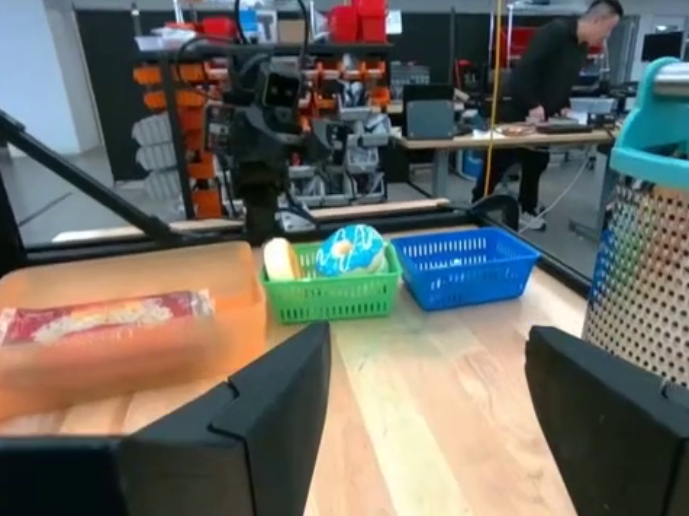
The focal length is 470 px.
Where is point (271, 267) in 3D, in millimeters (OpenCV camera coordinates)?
(-77, 10, 510)

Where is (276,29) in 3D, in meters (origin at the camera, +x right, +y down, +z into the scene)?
(-0.314, -1.069, 2.212)

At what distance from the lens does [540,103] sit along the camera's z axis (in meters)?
2.545

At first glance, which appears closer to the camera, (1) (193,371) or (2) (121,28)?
(1) (193,371)

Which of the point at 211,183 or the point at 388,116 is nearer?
the point at 388,116

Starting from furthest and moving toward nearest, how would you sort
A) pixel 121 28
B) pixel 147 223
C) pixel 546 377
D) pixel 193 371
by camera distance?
pixel 121 28, pixel 147 223, pixel 193 371, pixel 546 377

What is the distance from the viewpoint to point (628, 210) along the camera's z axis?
30.9 cm

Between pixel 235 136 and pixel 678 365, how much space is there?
0.478m

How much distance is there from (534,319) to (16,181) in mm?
5032

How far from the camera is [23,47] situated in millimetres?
4327

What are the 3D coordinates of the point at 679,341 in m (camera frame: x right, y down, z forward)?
(0.218, 0.054, 0.286)

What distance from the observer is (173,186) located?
2.787 metres

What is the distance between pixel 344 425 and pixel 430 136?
2.091 metres

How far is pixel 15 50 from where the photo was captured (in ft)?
14.181

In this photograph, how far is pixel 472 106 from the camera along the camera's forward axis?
8.957ft

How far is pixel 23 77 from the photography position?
440.8 cm

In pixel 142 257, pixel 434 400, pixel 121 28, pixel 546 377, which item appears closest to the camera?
pixel 546 377

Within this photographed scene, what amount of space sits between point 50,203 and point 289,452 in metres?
4.317

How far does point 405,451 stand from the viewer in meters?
0.333

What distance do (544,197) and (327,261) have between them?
3569 mm

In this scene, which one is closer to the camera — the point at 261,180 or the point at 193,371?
the point at 193,371

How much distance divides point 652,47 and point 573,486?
223.97 inches

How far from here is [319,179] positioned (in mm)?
2361
